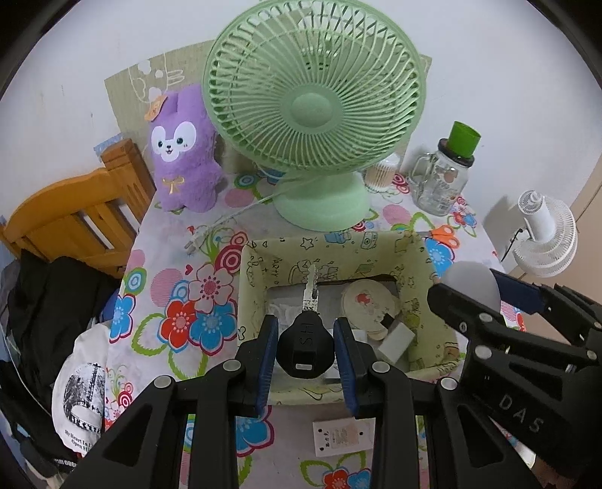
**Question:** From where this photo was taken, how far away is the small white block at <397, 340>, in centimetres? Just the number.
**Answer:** 23

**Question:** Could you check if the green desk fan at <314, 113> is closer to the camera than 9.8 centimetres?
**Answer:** no

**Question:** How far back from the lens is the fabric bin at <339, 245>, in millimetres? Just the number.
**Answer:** 238

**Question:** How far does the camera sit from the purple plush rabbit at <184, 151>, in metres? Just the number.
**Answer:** 0.30

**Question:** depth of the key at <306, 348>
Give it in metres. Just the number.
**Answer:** 0.11

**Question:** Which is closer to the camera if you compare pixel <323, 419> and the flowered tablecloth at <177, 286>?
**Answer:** pixel <323, 419>

